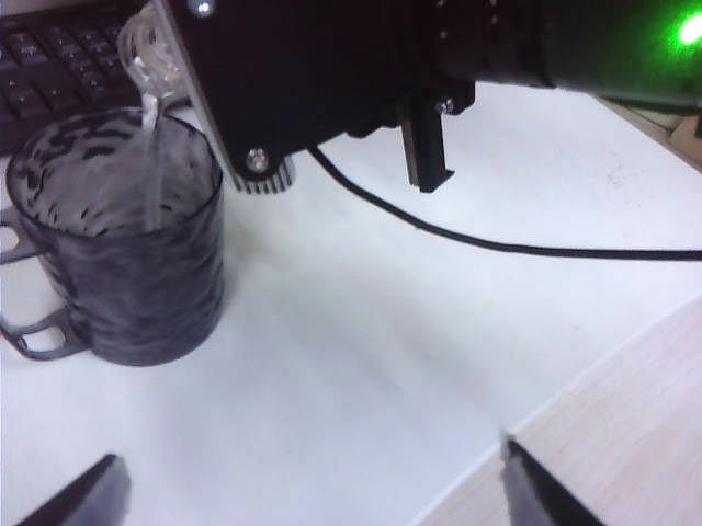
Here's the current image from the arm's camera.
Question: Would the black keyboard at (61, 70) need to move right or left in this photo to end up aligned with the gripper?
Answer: Right.

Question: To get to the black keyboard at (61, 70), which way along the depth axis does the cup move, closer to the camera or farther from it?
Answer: Farther.

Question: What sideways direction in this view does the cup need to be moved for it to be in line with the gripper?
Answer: Right.

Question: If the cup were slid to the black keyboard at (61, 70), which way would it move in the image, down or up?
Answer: Up.

